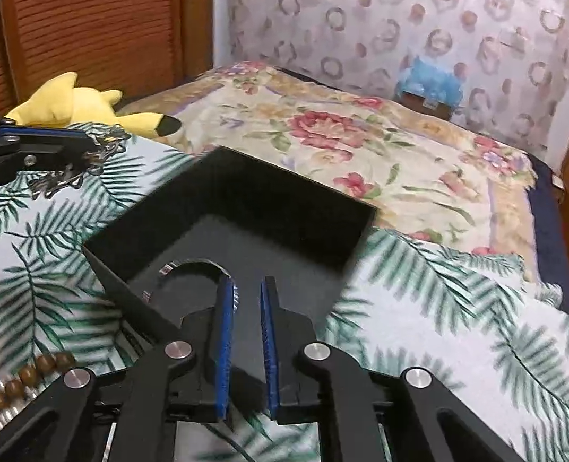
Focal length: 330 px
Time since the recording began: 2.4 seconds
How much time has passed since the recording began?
2.4 seconds
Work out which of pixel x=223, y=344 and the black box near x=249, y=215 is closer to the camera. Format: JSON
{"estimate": "pixel x=223, y=344"}
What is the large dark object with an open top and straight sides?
It is a black box.
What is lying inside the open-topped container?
A thin, dark curved band is lying inside the container.
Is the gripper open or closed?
The gripper is open.
